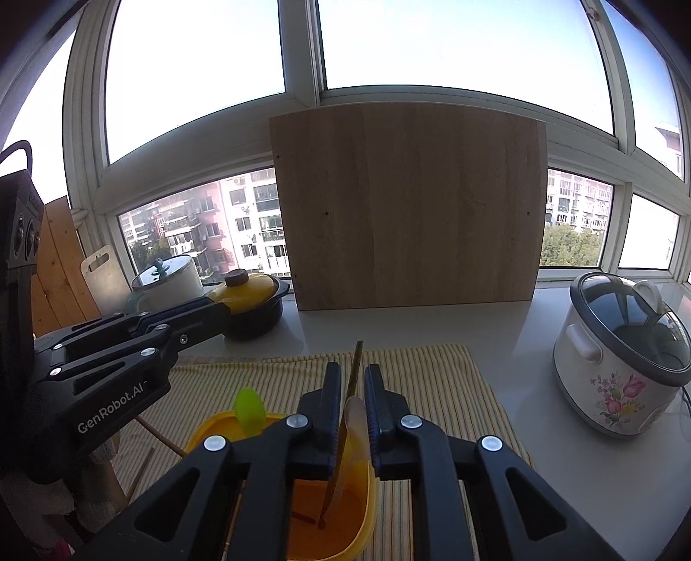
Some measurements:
the point at (x=468, y=329) range from camera: 0.47 metres
the point at (x=123, y=275) vs the point at (x=470, y=244) farther: the point at (x=123, y=275)
distant one of the point at (x=143, y=307), the point at (x=194, y=403): the point at (x=143, y=307)
lens-to-point at (x=329, y=99) distance: 0.42 metres
measured depth of the point at (x=248, y=132): 0.43 metres
